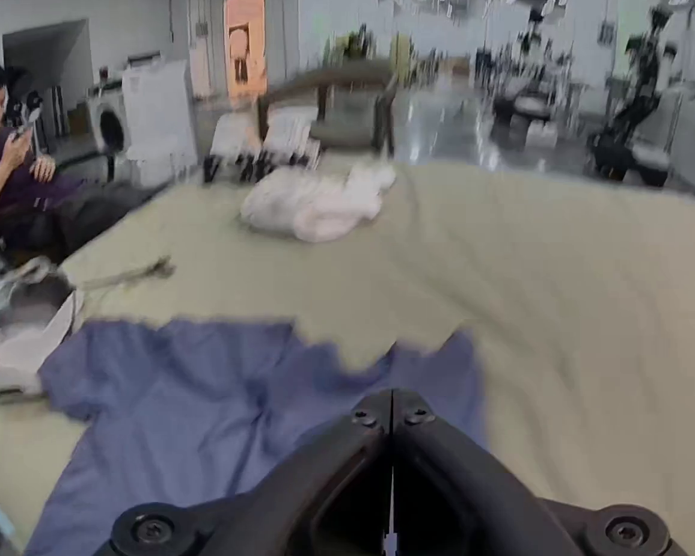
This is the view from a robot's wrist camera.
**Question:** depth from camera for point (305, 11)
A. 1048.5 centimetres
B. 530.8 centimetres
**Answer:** B

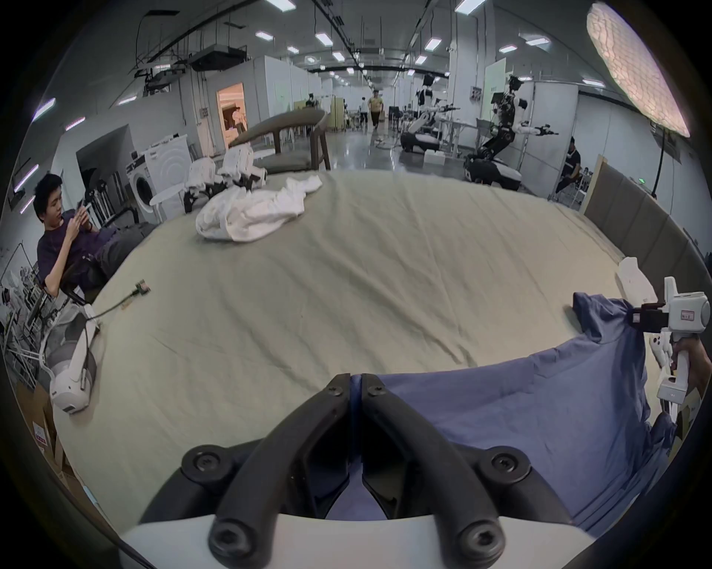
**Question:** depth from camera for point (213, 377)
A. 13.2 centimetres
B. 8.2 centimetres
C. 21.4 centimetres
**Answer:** C

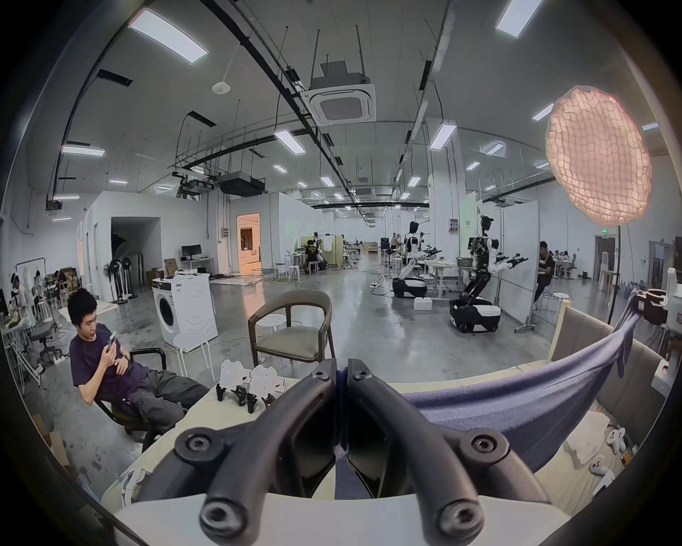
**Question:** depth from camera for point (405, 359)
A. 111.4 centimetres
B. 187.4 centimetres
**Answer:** B

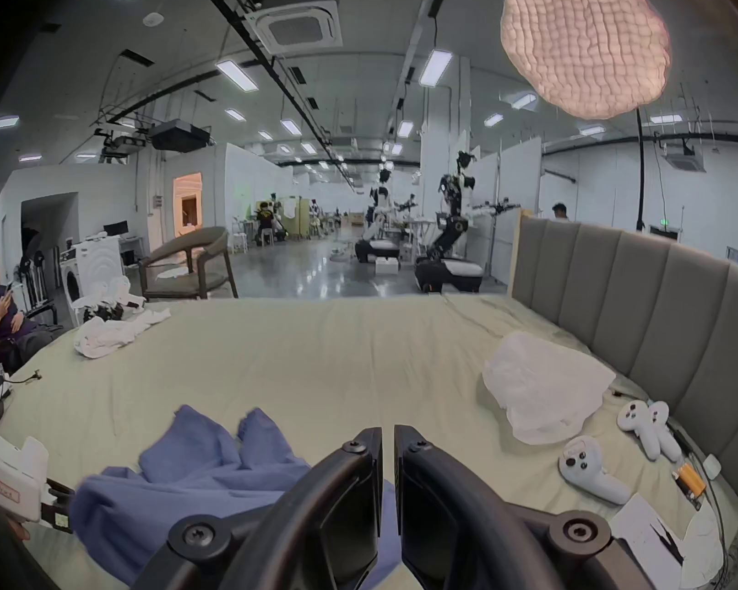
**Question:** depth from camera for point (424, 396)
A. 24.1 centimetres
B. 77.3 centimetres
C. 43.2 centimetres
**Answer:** C

